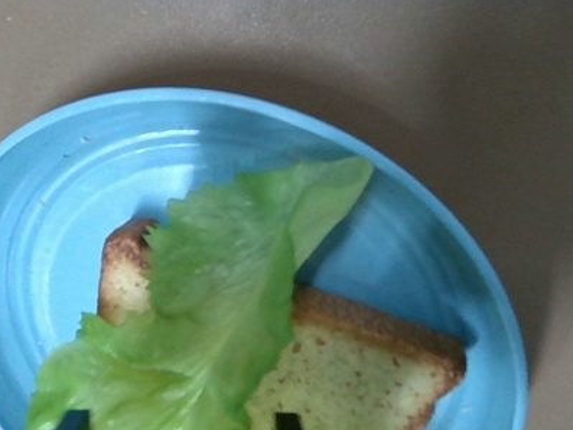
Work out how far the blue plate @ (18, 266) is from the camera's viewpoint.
The depth is 20.4 cm.
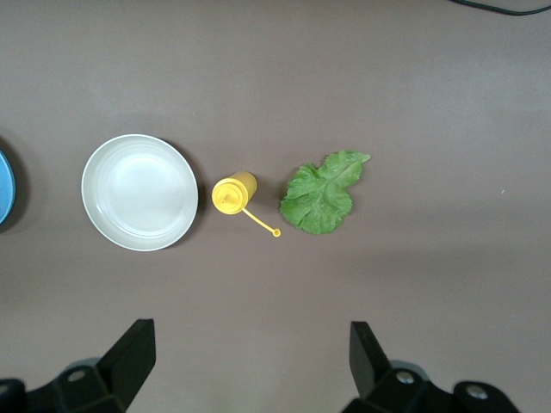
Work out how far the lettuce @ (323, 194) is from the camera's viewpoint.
The depth is 56.5 cm.
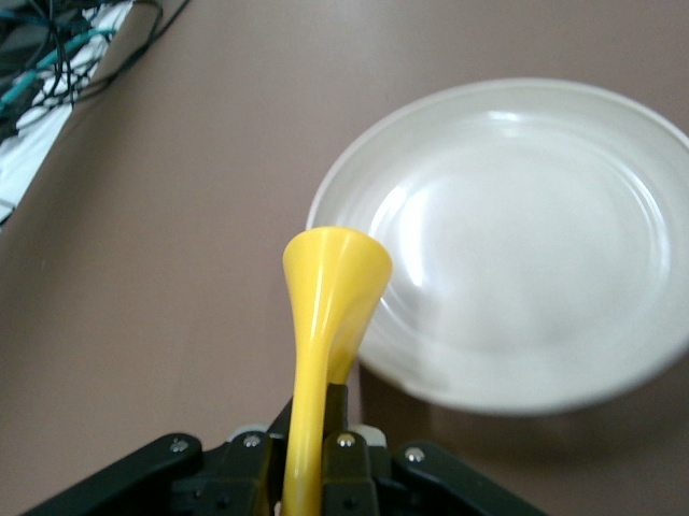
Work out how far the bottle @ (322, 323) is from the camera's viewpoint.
The depth is 13.6 cm.
